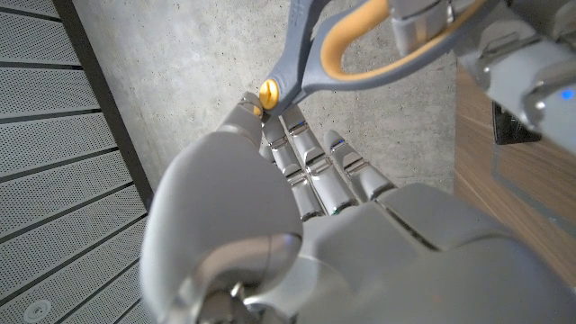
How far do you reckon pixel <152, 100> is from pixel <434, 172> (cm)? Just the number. 128.1
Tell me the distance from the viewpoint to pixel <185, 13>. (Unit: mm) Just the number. 819
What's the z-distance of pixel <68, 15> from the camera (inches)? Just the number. 39.0
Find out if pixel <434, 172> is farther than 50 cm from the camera Yes
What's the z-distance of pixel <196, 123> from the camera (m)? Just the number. 0.978
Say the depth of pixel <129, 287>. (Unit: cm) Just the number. 110.3
